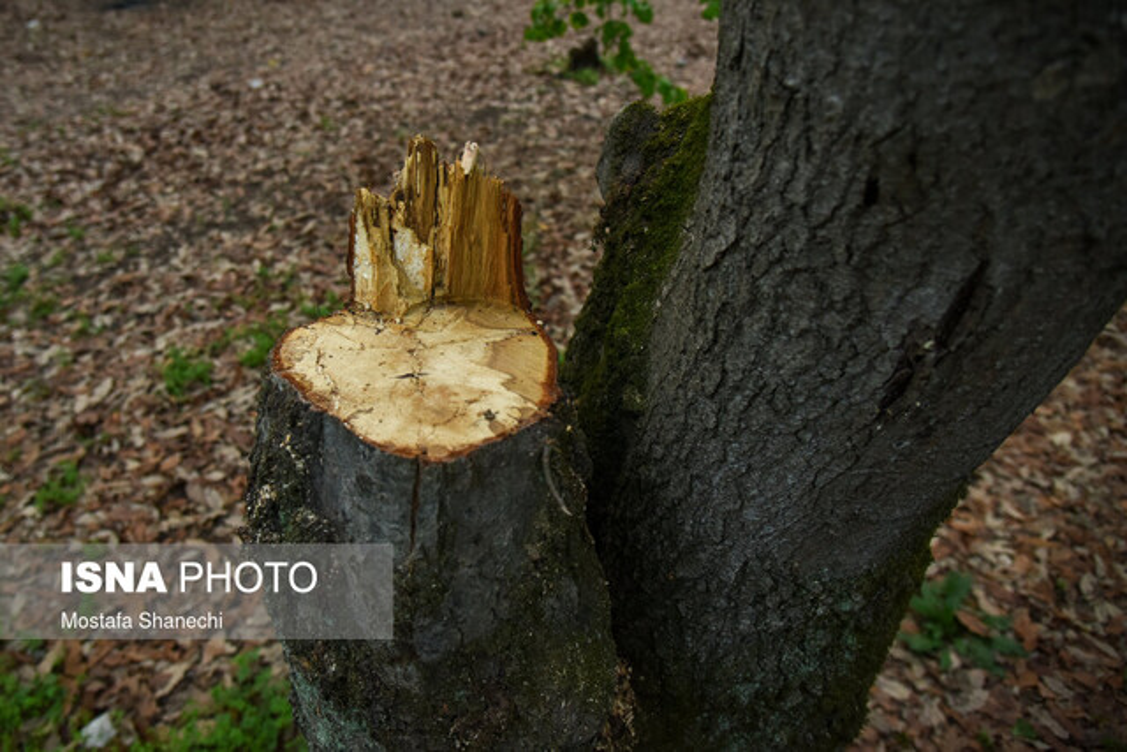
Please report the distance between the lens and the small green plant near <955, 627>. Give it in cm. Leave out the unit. 125.0
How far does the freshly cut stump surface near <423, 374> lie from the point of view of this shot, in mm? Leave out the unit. 649
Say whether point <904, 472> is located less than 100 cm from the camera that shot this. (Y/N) Y
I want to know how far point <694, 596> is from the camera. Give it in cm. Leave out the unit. 66.9
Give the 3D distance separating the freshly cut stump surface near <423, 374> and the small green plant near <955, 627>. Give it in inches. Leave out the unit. 39.9
